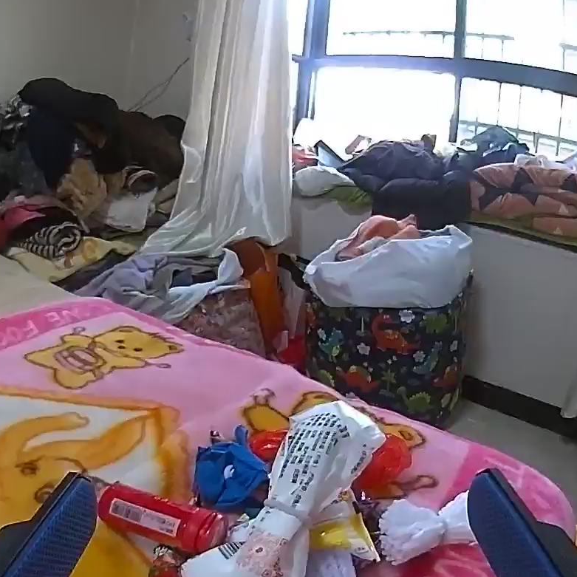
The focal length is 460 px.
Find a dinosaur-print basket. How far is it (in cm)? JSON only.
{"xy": [397, 361], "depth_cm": 126.2}
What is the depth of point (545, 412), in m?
1.430
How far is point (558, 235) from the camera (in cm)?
125.5
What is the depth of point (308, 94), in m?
2.366
